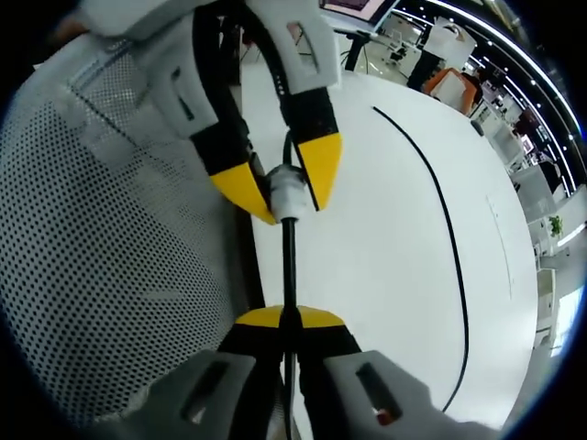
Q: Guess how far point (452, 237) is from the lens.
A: Approximately 23.9 cm.
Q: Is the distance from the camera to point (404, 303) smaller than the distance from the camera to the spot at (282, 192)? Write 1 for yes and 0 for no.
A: 0
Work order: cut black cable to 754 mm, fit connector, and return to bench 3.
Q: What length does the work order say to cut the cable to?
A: 754 mm
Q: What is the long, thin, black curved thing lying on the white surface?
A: A black cable
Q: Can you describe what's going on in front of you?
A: Two grippers with yellow-tipped fingers are at a black cable, one at the top and one at the bottom of the view, with a whitish fitting at the upper one. A white table with another length of black cable lies behind them, and a grey perforated surface is on the left. An indoor workspace with chairs and ceiling lights can be seen in the background.
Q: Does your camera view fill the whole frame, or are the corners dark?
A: The corners are dark
